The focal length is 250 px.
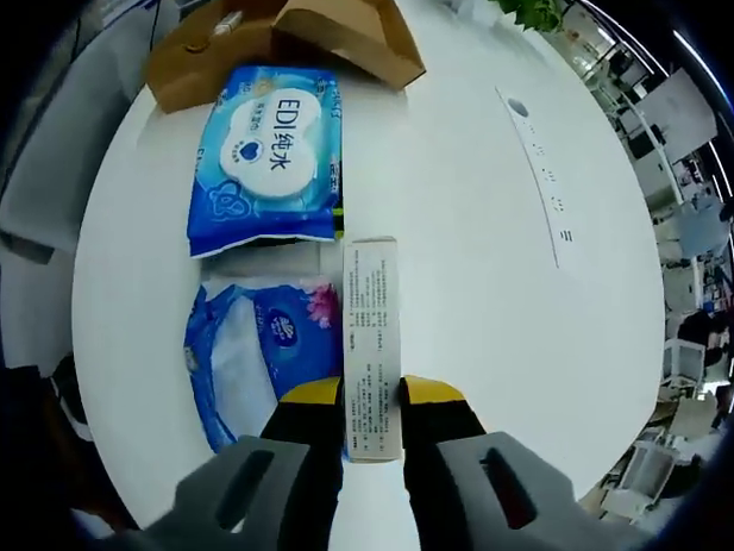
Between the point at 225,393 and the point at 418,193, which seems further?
the point at 418,193

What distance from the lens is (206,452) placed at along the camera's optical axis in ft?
0.467

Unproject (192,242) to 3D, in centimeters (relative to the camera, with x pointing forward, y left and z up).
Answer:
(13.4, 11.5, 2.1)

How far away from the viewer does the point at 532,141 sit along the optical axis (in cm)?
25.8

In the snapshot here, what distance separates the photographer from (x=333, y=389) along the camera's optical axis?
3.86 inches

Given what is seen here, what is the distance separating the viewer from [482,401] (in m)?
0.187

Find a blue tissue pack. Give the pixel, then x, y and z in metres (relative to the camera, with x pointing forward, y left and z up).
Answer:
[245, 356], at (0.113, 0.062, -0.042)

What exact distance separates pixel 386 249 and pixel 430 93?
0.248 meters

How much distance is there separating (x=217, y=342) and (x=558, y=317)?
30.5cm

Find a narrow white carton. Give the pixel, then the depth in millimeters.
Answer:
[372,332], 123 millimeters

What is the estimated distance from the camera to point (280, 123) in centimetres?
15.9

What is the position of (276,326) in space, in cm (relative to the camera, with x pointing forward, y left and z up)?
(11.9, 4.6, -2.6)

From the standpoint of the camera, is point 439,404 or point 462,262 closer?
point 439,404

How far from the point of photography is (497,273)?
0.209 m

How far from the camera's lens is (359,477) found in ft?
0.527

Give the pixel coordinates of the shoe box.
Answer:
(300, 29)

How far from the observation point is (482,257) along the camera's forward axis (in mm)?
209

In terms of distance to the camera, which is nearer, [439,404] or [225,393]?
[439,404]

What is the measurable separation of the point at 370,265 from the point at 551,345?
227 millimetres

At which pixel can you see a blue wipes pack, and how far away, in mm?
(270, 155), 154 mm

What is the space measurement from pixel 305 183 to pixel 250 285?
76mm
